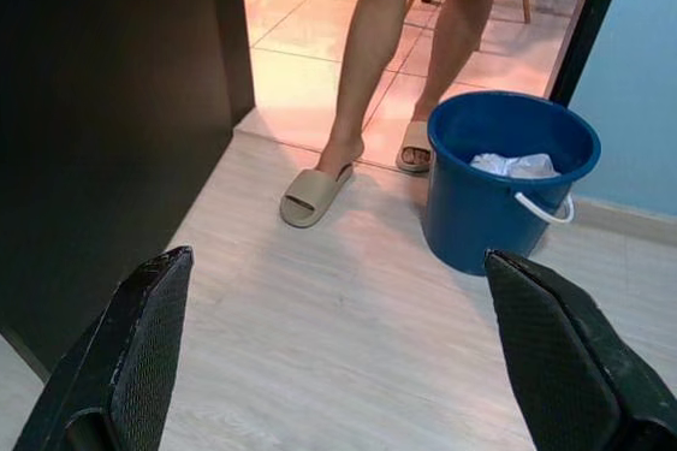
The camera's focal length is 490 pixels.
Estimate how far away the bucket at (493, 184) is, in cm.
78.4
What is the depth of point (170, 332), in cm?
9.4
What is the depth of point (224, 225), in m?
1.053
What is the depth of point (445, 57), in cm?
110.7
